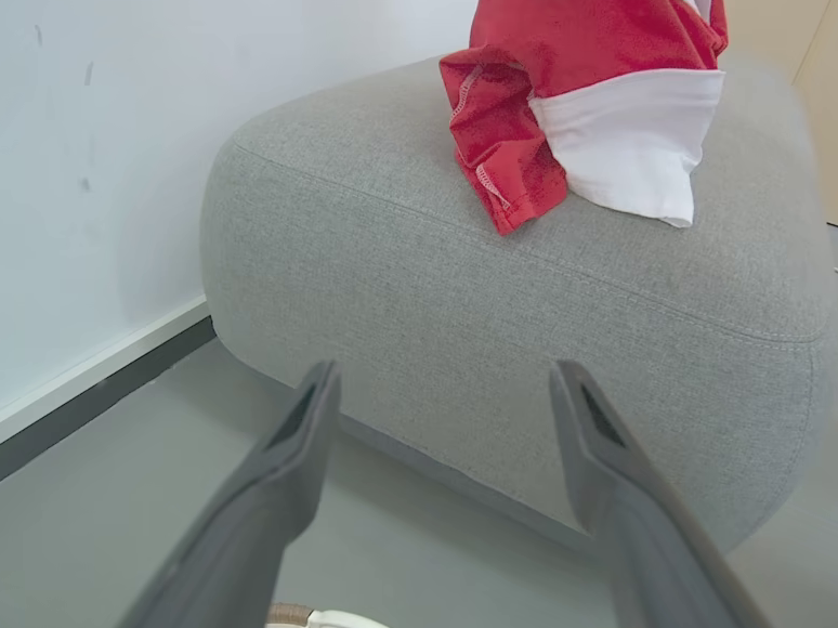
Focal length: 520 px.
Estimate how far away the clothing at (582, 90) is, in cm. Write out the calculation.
Physical size ~ 19.1 cm
Opposite edges: (447, 90), (719, 90)
Size in pixels = 719 - 447 = 272 px
Distance from the camera = focal length * physical size / size in pixels = 520 * 19.1 / 272 = 36.5 cm
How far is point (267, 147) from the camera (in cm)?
42.5
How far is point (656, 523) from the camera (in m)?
0.078
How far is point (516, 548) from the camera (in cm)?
52.7
